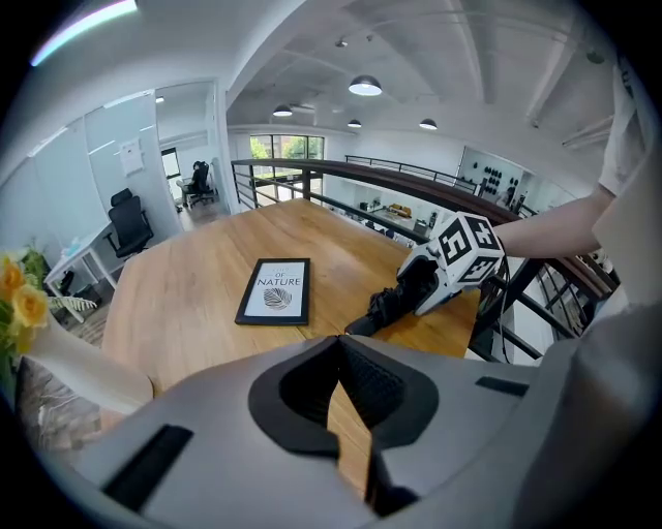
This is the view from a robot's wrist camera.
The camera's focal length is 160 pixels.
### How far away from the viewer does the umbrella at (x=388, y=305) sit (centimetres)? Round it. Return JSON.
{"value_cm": 29}

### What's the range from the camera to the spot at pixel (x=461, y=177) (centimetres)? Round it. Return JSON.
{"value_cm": 459}

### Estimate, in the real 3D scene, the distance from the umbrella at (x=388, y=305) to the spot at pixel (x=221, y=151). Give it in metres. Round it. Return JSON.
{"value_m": 3.03}

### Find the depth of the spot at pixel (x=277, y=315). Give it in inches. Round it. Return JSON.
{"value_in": 12}

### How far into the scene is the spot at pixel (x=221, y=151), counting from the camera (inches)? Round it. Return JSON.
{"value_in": 72}

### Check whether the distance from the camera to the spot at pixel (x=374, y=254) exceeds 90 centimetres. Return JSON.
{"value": false}

